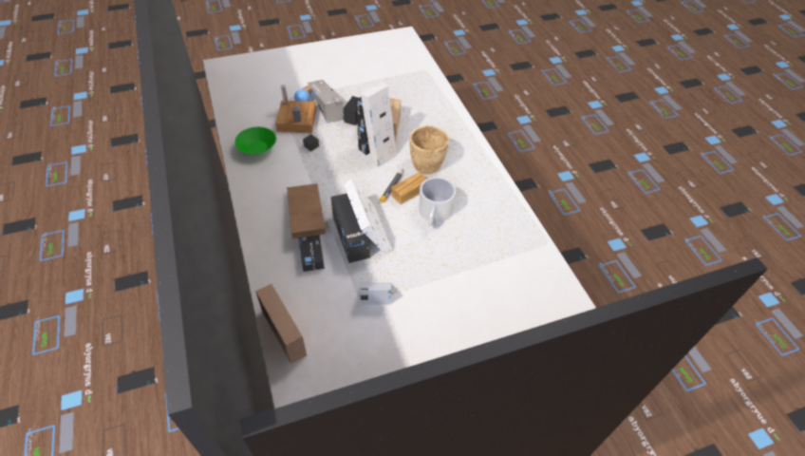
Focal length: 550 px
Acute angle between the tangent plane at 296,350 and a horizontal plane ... 90°
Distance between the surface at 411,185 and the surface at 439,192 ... 2.6 inches
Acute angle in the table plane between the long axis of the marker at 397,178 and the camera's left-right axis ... 65°
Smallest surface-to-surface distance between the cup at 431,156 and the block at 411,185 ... 0.8 inches
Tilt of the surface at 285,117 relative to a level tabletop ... 0°
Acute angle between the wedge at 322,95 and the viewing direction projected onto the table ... 25°
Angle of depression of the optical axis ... 51°
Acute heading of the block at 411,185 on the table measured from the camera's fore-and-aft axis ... 49°
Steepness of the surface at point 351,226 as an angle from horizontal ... 0°
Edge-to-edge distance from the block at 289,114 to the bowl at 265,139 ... 0.9 inches
